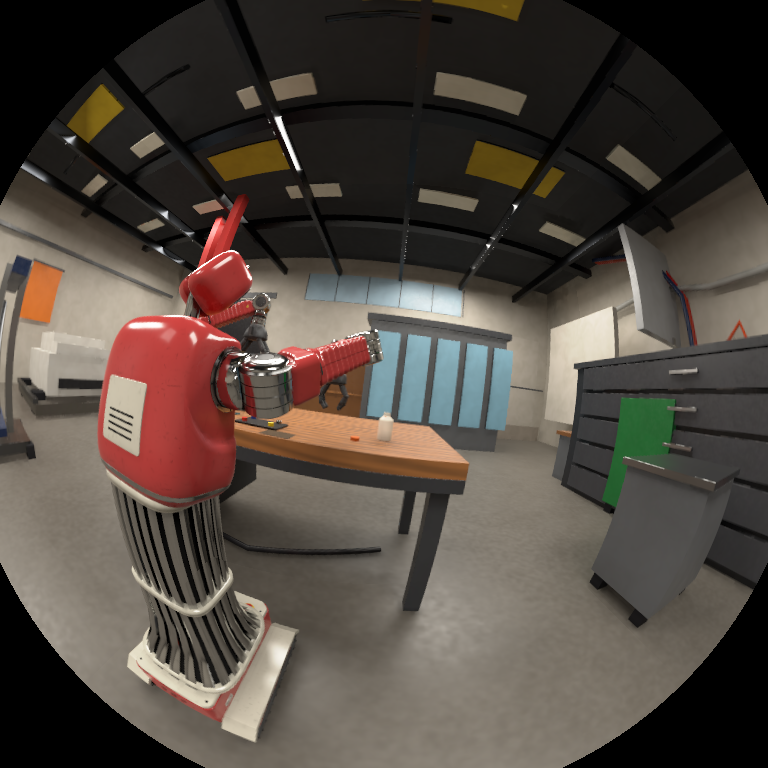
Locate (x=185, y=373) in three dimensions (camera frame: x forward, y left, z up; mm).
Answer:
(316, 312, 16)

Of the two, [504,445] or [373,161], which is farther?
[504,445]

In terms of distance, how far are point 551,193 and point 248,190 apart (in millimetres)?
6165

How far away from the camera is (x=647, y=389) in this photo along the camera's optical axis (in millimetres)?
1620

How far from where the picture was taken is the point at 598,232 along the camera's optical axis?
118.56 inches

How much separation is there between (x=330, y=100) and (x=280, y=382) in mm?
4322

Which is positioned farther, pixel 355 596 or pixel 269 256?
pixel 269 256

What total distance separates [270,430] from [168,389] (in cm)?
71.8

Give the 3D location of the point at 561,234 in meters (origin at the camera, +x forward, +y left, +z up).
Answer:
(3.776, -3.711, 3.126)

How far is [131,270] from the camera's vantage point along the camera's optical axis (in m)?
4.873

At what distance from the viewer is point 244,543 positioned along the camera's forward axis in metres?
1.178

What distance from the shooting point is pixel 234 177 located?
336.2 cm

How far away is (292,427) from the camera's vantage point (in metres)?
1.137

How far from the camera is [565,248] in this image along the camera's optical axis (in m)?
4.496

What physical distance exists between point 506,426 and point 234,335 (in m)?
9.167

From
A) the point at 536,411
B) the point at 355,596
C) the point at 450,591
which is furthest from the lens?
the point at 536,411

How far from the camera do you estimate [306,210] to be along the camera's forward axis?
4860 millimetres

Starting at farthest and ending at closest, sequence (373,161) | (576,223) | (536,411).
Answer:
(536,411)
(576,223)
(373,161)

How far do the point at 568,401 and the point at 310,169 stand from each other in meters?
7.272

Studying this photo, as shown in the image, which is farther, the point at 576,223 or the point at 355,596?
the point at 576,223

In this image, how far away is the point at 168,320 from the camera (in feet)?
1.079

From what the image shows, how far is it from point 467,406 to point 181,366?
5.228 meters

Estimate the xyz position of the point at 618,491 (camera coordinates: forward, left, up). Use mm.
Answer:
(1721, -2496, -1144)
